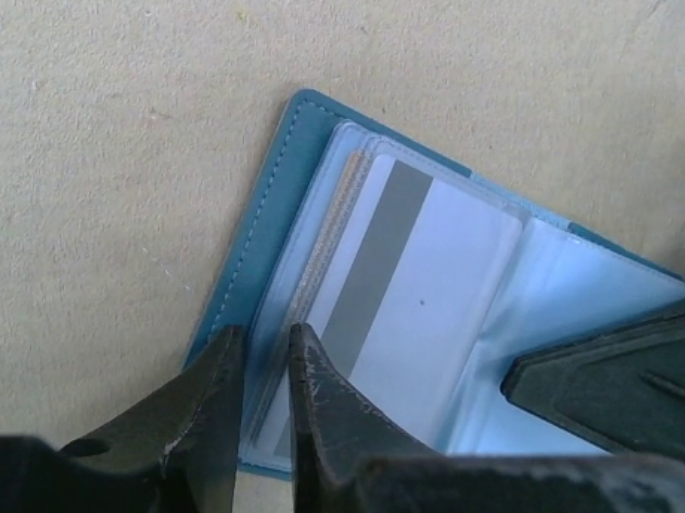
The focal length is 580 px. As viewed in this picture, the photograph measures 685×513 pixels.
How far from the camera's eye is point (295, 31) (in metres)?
0.151

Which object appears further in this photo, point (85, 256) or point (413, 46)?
point (413, 46)

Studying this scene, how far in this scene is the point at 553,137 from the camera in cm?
19.5

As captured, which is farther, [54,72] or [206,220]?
[206,220]

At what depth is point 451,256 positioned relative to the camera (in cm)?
16.8

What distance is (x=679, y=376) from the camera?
16.6 cm

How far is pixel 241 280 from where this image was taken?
0.153 metres

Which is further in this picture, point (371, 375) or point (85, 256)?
point (371, 375)

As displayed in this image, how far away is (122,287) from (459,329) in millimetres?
95

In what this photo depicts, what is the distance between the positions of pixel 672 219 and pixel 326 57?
152 millimetres

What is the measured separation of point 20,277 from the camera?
5.13 inches

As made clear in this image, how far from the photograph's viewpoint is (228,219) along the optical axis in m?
0.151

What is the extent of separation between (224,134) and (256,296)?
4.3cm

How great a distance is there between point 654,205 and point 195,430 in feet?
0.657

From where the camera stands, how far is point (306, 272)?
0.511 feet

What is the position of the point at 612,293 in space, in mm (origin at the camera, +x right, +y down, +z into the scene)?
(84, 12, 187)

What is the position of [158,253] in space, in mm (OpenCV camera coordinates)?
(-47, -1, 144)

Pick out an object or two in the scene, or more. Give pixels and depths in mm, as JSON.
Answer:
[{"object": "credit cards", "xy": [410, 266], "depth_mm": 164}]
